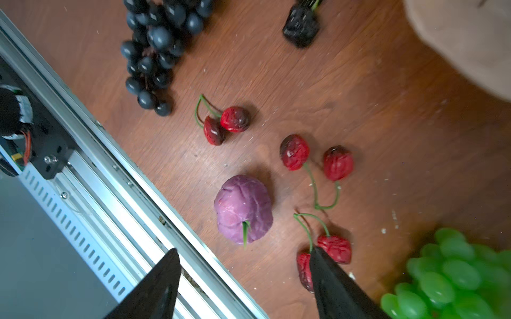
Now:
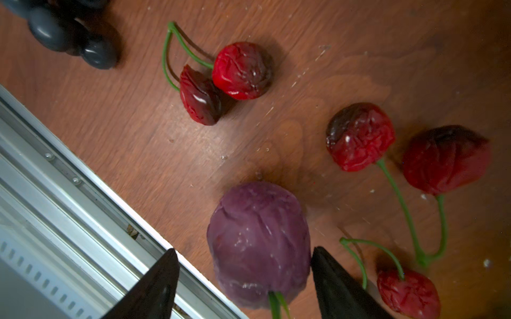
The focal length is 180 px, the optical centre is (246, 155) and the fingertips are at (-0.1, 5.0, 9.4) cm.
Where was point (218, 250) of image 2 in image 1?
[219, 206]
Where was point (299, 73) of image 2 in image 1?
[265, 119]
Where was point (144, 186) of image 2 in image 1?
[176, 184]
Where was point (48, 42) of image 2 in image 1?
[144, 105]
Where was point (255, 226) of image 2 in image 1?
[238, 191]
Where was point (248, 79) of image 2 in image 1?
[236, 123]
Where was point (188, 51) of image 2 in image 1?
[208, 108]
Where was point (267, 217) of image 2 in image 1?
[243, 187]
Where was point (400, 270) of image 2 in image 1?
[327, 231]
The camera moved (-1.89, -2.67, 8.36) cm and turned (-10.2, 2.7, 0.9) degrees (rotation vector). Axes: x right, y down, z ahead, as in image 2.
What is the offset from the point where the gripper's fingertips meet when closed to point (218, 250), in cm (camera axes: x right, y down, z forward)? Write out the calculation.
In image 1: (219, 206)
Lens distortion: small
With the camera's turn undone = (219, 206) rotated by (10.2, -2.7, -0.9) degrees = (212, 173)
Parallax in y = 173 - 250 = -77 px
Pixels from centre = 173 - 155 = 18 px
Depth = (focal length * move down - pixels from centre * move ahead) / parallax = (180 * (-2.67) - 18 * 8.36) / (-77) = (-480.6 - 150.48) / (-77) = -631.08 / (-77) = 8.2 cm
Right of the camera ≈ -1.3 cm
Down from the camera ≈ 4.1 cm
Offset = (right, down, depth) - fingertips = (-1.3, 4.1, 8.2) - (-0.1, 5.0, 9.4) = (-1.2, -0.9, -1.2) cm
Between the fingers? maybe
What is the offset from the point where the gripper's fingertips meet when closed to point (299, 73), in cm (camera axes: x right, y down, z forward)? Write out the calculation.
In image 1: (265, 119)
Lens distortion: small
With the camera's turn undone = (265, 119) rotated by (10.2, -2.7, -0.9) degrees = (256, 84)
Parallax in x = 256 - 299 = -43 px
Pixels from centre = 256 - 246 = 10 px
Depth = (focal length * move right - pixels from centre * move ahead) / parallax = (180 * (-1.89) - 10 * 8.36) / (-43) = (-340.2 - 83.6) / (-43) = -423.8 / (-43) = 9.9 cm
Right of the camera ≈ 2.9 cm
Down from the camera ≈ -4.2 cm
Offset = (right, down, depth) - fingertips = (2.9, -4.2, 9.9) - (-0.1, 5.0, 9.4) = (3.0, -9.2, 0.5) cm
Between the fingers? no
